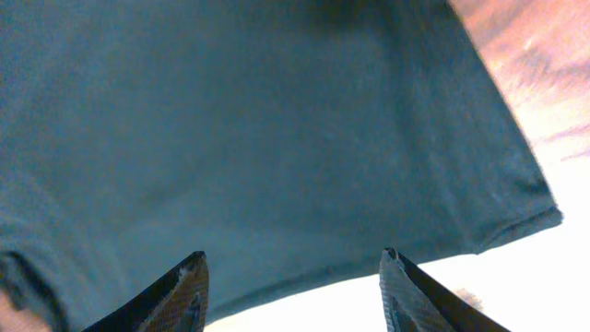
remaining stroke from the gripper tips to the cloth near x=281, y=135: 129 millimetres
finger alignment to the cloth near x=281, y=135: left by 8 millimetres and up by 2 millimetres
